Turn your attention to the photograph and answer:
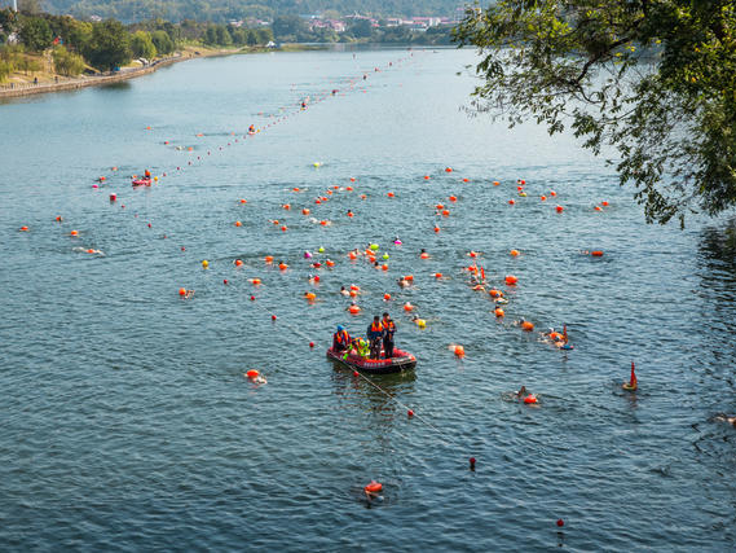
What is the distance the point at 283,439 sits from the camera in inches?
1235

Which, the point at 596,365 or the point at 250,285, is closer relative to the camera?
the point at 596,365

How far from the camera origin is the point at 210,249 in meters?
57.4

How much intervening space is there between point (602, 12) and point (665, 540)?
18571mm

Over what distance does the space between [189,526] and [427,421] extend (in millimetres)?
10938

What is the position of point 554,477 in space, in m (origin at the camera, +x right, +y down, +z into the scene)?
(6.66, 7.17, 28.22)

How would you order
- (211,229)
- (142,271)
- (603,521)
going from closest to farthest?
1. (603,521)
2. (142,271)
3. (211,229)

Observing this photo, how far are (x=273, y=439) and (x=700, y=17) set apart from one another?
21.4m

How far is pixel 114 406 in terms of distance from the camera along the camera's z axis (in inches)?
1350

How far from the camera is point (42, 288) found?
49146 millimetres

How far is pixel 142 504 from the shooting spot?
27.2m

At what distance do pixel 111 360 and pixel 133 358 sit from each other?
1.07 metres

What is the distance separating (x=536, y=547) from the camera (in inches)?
979

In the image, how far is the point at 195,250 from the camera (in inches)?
2252

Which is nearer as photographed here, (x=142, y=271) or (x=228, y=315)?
(x=228, y=315)

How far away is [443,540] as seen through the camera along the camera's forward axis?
2531cm

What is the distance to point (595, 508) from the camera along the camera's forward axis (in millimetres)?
26505

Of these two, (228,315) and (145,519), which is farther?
(228,315)

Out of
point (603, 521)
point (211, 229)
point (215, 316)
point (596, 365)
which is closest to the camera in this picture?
point (603, 521)

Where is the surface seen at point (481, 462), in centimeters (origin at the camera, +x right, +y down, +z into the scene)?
(423, 693, 2929)

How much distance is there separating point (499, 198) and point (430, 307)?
2948cm

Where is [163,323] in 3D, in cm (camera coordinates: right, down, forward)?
(-1136, 259, 4335)

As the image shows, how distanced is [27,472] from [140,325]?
14.4 m
